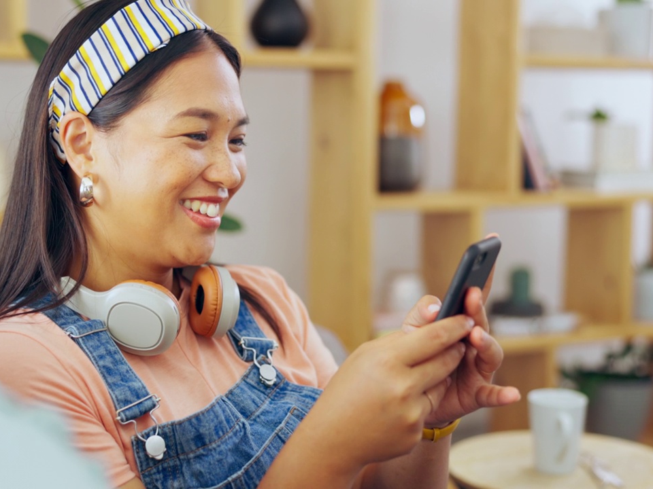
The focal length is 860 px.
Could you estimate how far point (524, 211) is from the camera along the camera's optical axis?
130 inches

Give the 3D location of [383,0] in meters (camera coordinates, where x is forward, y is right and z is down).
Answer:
(2.96, 0.19, -0.84)

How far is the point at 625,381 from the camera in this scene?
2879 millimetres

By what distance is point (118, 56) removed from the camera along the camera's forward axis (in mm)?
1033

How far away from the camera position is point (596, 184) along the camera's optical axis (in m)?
2.89

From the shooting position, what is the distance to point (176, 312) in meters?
1.03

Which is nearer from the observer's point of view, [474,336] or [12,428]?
[12,428]

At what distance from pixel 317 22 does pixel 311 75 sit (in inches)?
7.4

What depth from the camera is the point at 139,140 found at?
3.38 feet

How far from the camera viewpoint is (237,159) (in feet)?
3.68

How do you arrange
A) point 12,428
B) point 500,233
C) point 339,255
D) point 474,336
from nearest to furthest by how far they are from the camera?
point 12,428 → point 474,336 → point 339,255 → point 500,233

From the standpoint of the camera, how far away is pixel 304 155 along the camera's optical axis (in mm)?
2915

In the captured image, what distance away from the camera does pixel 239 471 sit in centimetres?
103

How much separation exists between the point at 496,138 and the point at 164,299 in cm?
191

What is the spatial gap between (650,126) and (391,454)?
303 cm

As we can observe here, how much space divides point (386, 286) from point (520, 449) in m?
1.07

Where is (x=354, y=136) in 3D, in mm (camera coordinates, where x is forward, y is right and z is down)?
(2511, 82, -317)

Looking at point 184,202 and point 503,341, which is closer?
point 184,202

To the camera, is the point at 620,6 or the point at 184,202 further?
the point at 620,6

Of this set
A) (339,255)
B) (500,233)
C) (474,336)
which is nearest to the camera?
(474,336)

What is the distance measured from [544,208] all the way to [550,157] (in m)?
0.20

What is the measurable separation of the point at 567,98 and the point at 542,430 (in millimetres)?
1983

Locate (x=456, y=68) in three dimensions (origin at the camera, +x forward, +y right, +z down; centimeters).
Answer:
(308, 46, -63)
